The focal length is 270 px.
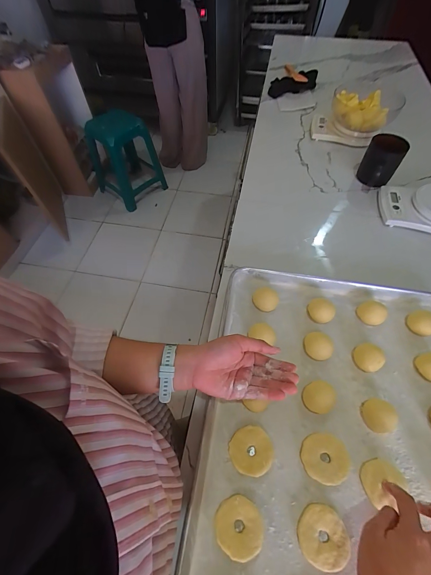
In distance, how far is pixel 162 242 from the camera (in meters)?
1.687

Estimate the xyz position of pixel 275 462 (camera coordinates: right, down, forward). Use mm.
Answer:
(82, 239, 366)

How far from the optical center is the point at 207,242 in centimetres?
164.4

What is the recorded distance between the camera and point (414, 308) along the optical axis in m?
0.485

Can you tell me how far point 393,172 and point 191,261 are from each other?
1.124 m

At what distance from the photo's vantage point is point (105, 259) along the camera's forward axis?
1.742 metres

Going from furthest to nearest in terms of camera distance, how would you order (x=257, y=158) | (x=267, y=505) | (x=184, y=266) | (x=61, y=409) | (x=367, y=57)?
1. (x=184, y=266)
2. (x=367, y=57)
3. (x=257, y=158)
4. (x=267, y=505)
5. (x=61, y=409)

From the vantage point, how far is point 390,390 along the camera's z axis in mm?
416

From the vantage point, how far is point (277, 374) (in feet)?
1.154

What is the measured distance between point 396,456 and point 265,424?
0.180 metres

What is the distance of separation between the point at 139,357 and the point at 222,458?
185 mm

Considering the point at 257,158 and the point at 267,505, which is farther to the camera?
the point at 257,158

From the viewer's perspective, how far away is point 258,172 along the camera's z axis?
0.762 meters

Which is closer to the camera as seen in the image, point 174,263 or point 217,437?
point 217,437

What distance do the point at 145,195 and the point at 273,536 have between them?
1.934 metres

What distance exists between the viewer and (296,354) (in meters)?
0.449

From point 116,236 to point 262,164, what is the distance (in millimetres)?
1288

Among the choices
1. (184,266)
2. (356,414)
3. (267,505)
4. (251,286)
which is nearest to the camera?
(267,505)

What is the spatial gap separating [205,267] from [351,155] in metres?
0.966

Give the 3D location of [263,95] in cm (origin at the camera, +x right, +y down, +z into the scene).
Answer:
(17.0, -67.4, 94.1)

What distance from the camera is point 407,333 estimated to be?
46.2 cm

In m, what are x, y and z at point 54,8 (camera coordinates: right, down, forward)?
(-1.042, -1.803, 1.736)

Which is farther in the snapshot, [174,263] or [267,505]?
[174,263]
